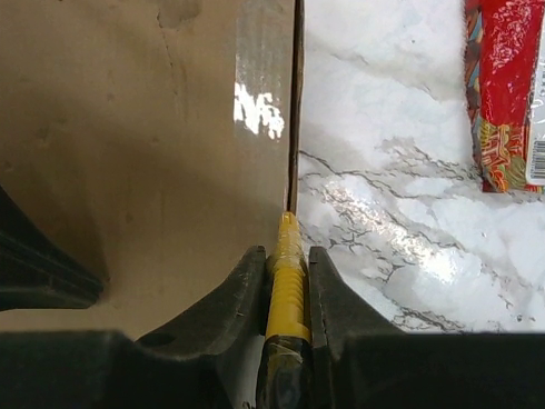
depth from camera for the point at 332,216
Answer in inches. Depth: 10.3 in.
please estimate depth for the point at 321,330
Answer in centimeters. I'd say 8.0 cm.
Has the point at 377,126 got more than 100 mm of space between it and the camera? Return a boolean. true
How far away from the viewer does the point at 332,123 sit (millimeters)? Estimated at 257 mm.
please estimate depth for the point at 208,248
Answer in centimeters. That's 19.7 cm.
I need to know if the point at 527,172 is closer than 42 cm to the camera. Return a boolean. true
